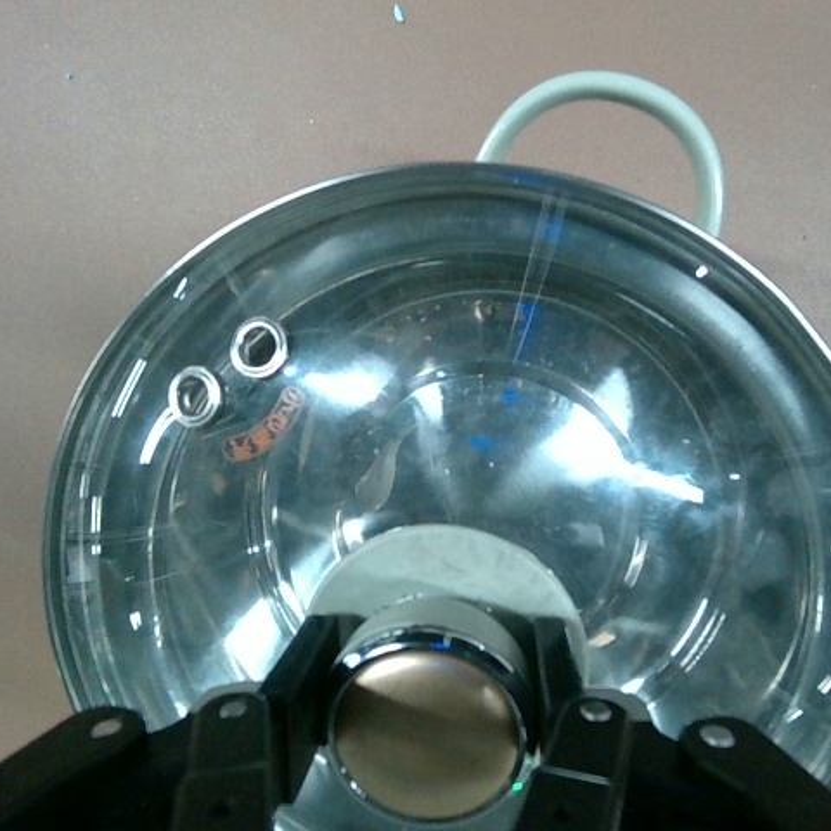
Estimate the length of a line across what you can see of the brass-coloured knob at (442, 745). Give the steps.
Real span ≈ 3.6 cm
Endpoints: (348, 686), (506, 785)
Apparent span = √((506 - 348)² + (785 - 686)²) = 186 px
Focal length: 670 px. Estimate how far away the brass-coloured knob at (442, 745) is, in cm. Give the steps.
Depth = focal length × real span / apparent span = 670 × 3.6 / 186 = 13.0 cm
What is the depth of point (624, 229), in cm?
16.6
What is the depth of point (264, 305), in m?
0.177
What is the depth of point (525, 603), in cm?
14.8
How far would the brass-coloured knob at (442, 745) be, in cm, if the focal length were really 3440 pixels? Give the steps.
Depth = focal length × real span / apparent span = 3440 × 3.6 / 186 = 66.6 cm
